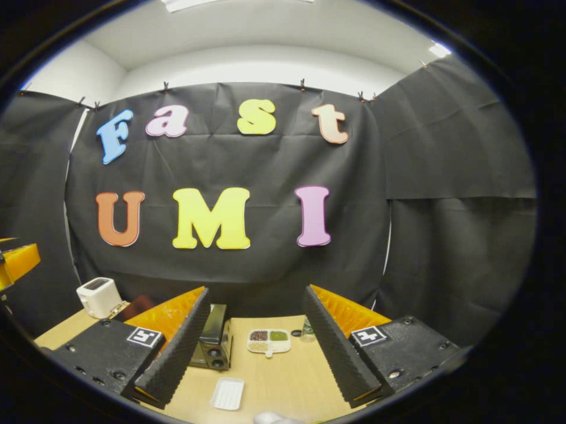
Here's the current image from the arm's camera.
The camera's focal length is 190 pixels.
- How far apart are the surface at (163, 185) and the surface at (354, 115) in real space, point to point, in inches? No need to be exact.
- ~45 in
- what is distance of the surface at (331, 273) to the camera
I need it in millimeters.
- ~886 mm
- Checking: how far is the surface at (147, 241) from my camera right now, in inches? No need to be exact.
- ~28 in
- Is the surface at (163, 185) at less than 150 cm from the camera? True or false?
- true
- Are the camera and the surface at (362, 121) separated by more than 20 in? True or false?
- true
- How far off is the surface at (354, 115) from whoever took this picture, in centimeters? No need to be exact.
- ~96 cm
